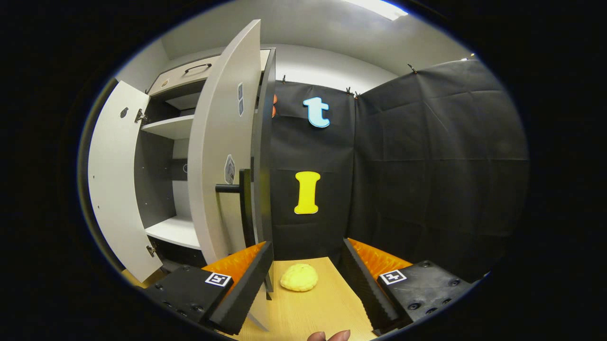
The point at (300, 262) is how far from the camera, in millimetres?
Roughly 781 millimetres.

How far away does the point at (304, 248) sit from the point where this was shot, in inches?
42.9 inches, roughly.

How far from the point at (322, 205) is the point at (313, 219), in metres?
roughly 0.144 metres

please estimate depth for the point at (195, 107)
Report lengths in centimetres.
Depth: 57.4 centimetres.

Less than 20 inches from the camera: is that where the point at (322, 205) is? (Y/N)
N

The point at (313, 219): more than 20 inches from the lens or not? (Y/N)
Y

